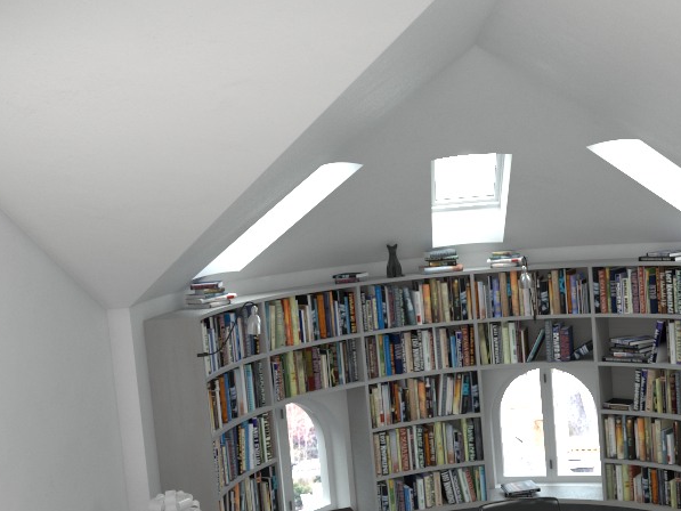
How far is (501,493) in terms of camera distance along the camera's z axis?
8.23m

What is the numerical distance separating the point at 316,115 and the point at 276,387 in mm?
3722

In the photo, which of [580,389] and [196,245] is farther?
[580,389]

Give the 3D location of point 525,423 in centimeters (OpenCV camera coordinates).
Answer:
(591, 539, 3189)

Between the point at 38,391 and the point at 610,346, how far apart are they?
4738 millimetres

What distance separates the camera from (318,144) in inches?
196

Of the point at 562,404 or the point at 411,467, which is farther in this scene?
the point at 562,404

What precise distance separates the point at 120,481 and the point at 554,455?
3913 mm

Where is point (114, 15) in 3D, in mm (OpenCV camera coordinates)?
(-705, -753, 3269)

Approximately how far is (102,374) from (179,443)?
799 millimetres

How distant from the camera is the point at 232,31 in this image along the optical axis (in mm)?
3378

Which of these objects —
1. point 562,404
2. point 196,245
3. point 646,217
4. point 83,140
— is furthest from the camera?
point 562,404

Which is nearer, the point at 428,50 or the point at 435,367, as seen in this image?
the point at 428,50

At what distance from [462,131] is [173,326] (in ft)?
7.54

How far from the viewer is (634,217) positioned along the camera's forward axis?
24.3 feet

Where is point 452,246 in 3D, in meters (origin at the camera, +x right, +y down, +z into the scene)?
(0.91, -0.07, 8.18)

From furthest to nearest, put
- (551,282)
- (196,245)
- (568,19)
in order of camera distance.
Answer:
(551,282) > (196,245) > (568,19)

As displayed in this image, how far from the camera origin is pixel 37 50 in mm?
3440

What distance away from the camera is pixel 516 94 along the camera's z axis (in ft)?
21.0

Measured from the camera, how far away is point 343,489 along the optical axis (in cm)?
819

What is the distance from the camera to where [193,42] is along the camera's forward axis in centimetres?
343

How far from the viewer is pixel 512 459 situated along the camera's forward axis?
1251 inches

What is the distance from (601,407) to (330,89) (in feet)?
15.9
